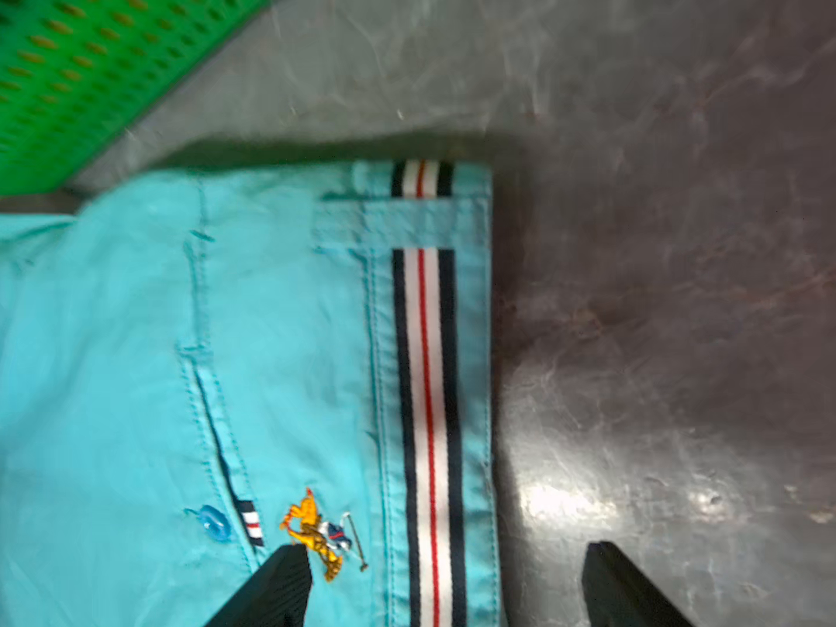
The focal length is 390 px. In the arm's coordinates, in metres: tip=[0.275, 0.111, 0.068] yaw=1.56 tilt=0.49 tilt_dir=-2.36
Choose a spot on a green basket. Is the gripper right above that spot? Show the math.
Green basket: at (16, 81)
Spot straight below the gripper: (489, 486)
Error right in the image ≈ -0.164 m
Error up in the image ≈ 0.131 m
Image right, in the arm's axes = (cos(yaw), sin(yaw)) = (cos(1.56), sin(1.56)) = (0.011, 1.000)
Image up, in the arm's axes = (-sin(yaw), cos(yaw)) = (-1.000, 0.011)
Move = error right × image right + error up × image up = -0.164 × (0.011, 1.000) + 0.131 × (-1.000, 0.011) = (-0.133, -0.163) m
New position = tip + move = (0.275, 0.111) + (-0.133, -0.163) = (0.142, -0.052) m
Distance to move = √((-0.133)² + (-0.163)²) = 0.210 m
Lined up (within 0.02 m)? 0.210 ≥ 0.02, so no
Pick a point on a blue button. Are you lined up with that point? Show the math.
Blue button: at (211, 517)
Spot straight below the gripper: (489, 486)
Error right in the image ≈ -0.120 m
Error up in the image ≈ -0.028 m
Image right, in the arm's axes = (cos(yaw), sin(yaw)) = (cos(1.56), sin(1.56)) = (0.011, 1.000)
Image up, in the arm's axes = (-sin(yaw), cos(yaw)) = (-1.000, 0.011)
Move = error right × image right + error up × image up = -0.120 × (0.011, 1.000) + (-0.028) × (-1.000, 0.011) = (0.027, -0.120) m
New position = tip + move = (0.275, 0.111) + (0.027, -0.120) = (0.302, -0.009) m
Distance to move = √(0.027² + (-0.120)²) = 0.123 m
Lined up (within 0.02 m)? 0.123 ≥ 0.02, so no
